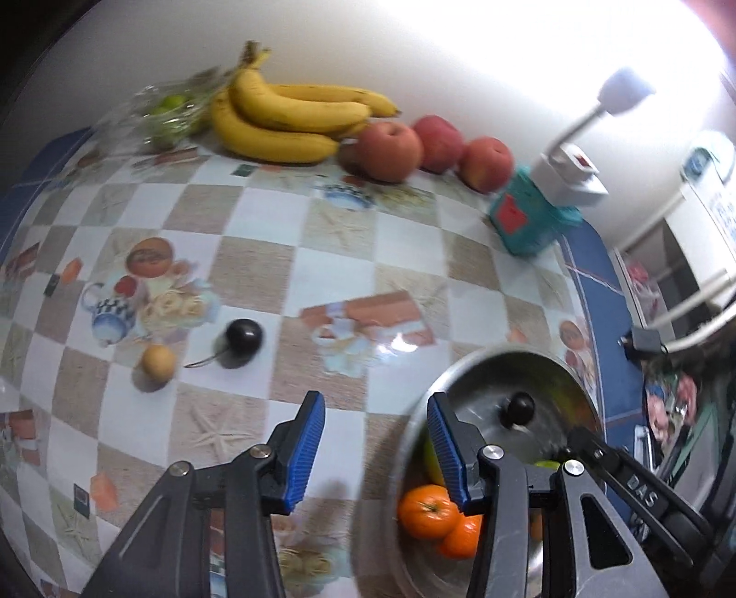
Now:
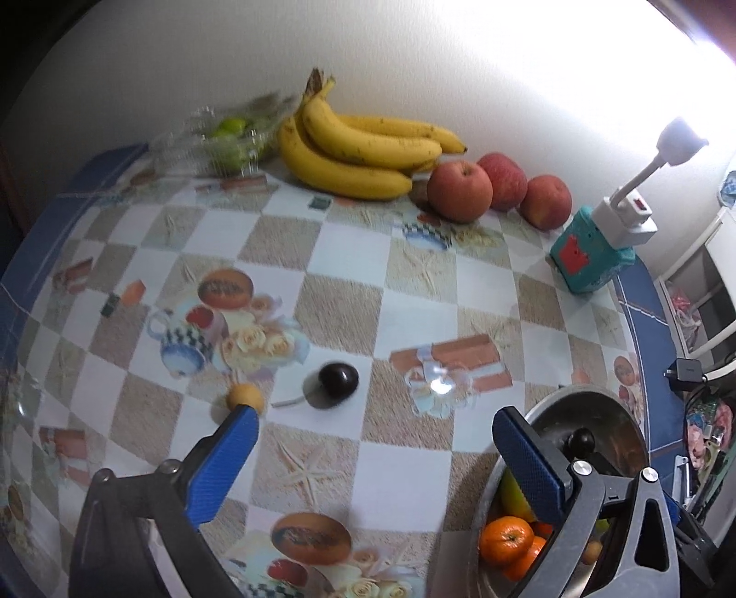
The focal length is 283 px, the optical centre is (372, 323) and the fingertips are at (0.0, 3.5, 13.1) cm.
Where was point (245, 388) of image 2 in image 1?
[157, 349]
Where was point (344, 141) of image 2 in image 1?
[270, 108]
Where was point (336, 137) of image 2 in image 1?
[263, 104]
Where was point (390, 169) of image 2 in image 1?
[315, 133]
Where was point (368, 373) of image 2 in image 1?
[275, 331]
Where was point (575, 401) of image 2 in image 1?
[510, 362]
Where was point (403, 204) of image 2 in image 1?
[329, 167]
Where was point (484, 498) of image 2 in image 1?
[397, 463]
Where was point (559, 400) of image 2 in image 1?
[487, 359]
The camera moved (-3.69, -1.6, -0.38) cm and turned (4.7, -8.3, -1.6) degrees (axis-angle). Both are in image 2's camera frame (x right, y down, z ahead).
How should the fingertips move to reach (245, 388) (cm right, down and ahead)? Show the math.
Same point in image 1: (157, 349)
Lens distortion: too large to triangulate
Depth ~ 16.4 cm
Right of the camera ~ -8.1 cm
Down from the camera ~ 4.2 cm
Offset = (right, down, depth) - fingertips = (-8.1, 4.2, 16.4) - (0.0, 3.5, 13.1) = (-8.1, 0.7, 3.3) cm
Would closing now pinch that exact spot? no
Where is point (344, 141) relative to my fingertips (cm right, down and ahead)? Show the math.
Same point in image 1: (270, 108)
Lens distortion: too large to triangulate
Depth ~ 24.5 cm
Right of the camera ~ -2.9 cm
Down from the camera ~ -18.6 cm
Offset = (right, down, depth) - fingertips = (-2.9, -18.6, 24.5) - (0.0, 3.5, 13.1) = (-2.9, -22.1, 11.4) cm
Would closing now pinch that exact spot? no
